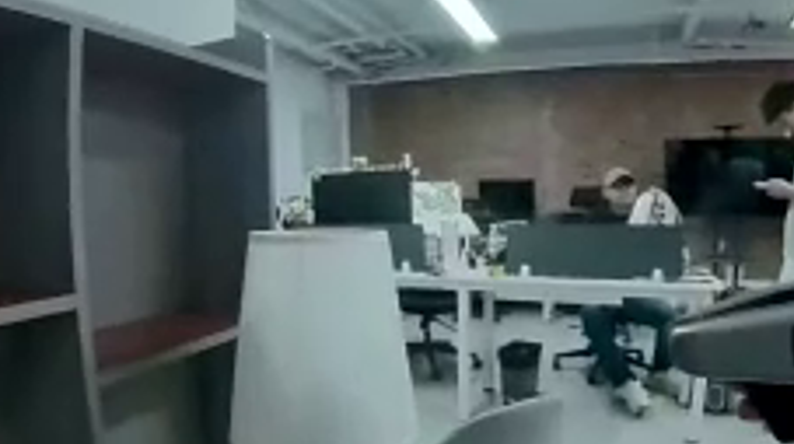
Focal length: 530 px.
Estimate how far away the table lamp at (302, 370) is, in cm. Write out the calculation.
Real span: about 13.3 cm
Opposite edges: (236, 370), (407, 370)
Span in pixels = 407 - 236 = 171 px
Distance = focal length * real span / span in pixels = 530 * 13.3 / 171 = 41.2 cm
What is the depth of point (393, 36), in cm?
436.9
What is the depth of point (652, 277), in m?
2.250
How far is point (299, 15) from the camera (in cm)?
400.5
